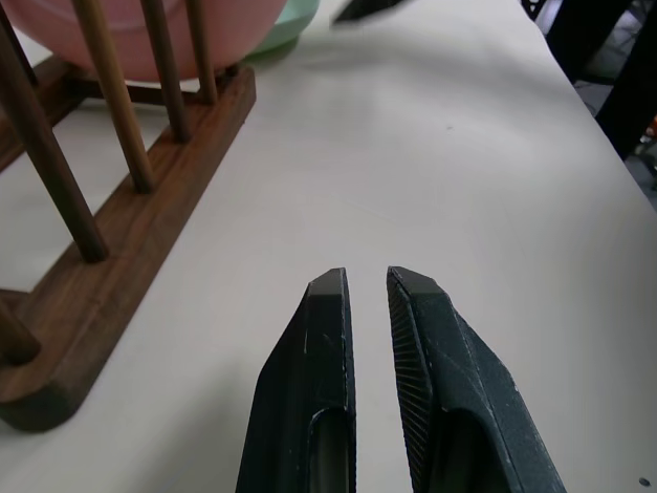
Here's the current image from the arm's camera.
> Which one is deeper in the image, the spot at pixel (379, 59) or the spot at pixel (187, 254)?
The spot at pixel (379, 59).
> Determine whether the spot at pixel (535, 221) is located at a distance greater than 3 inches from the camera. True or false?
True.
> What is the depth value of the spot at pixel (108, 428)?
4.7 inches.
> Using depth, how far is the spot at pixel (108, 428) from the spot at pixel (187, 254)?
2.8 inches.
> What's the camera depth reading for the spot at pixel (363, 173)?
8.3 inches.
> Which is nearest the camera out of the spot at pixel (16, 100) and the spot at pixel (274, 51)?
The spot at pixel (16, 100).
